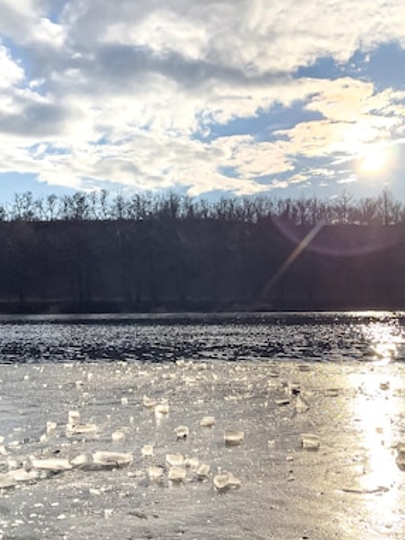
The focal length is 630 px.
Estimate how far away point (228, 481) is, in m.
5.91
